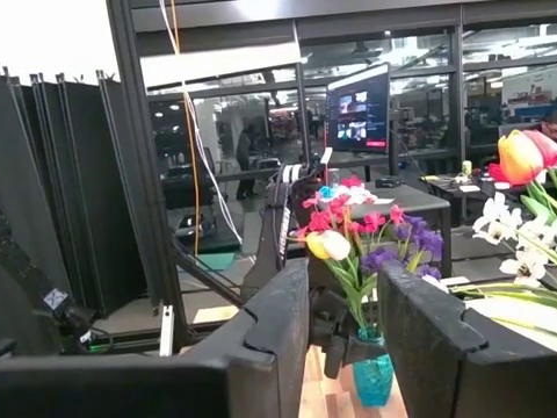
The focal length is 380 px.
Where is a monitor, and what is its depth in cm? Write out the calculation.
Pixel: (357, 94)
Edges: (357, 73), (357, 151)
Span in the image = 151 − 73 = 78 px
True span ≈ 29.7 cm
Depth = focal length × true span ÷ span in the image = 380 × 29.7 ÷ 78 = 144.7 cm
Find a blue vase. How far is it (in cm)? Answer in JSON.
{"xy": [373, 370], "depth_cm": 63.0}
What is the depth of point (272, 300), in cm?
7.9
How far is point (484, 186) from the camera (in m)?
2.39
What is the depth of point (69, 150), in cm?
239.6
